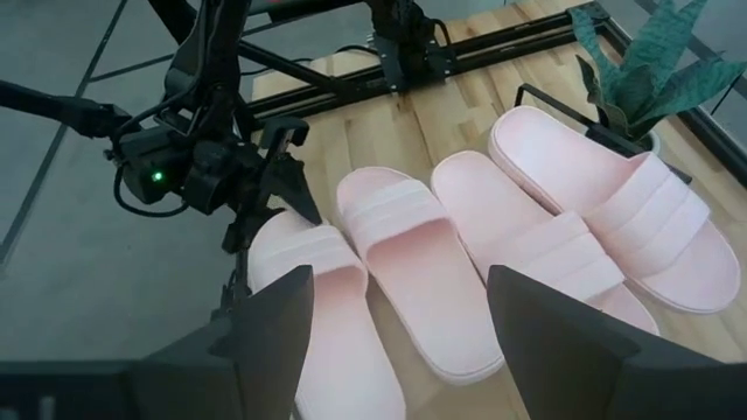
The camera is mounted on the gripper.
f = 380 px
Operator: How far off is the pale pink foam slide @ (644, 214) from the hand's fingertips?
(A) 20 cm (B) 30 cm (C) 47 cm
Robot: (B)
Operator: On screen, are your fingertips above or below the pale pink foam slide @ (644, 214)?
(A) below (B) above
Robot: (A)
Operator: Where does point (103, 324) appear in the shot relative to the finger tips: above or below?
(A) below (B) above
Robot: (A)
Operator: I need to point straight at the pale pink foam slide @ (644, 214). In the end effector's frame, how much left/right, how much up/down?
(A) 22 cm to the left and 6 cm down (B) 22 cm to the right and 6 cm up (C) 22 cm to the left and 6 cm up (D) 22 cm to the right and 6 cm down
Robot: (D)
